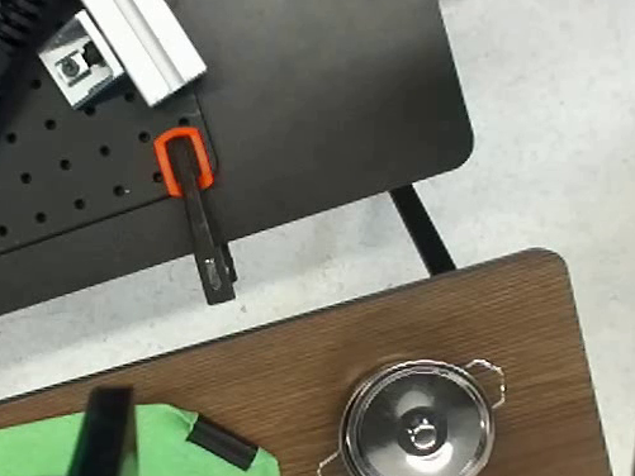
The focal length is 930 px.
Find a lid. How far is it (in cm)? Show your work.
Pixel: (417, 422)
Endpoints: (342, 432), (493, 432)
Size in the image = 493 - 342 = 151 px
Real size ~ 10.2 cm
Distance = focal length * real size / size in the image = 930 * 10.2 / 151 = 62.8 cm
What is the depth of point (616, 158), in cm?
128.4
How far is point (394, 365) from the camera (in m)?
0.636
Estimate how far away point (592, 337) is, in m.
1.327
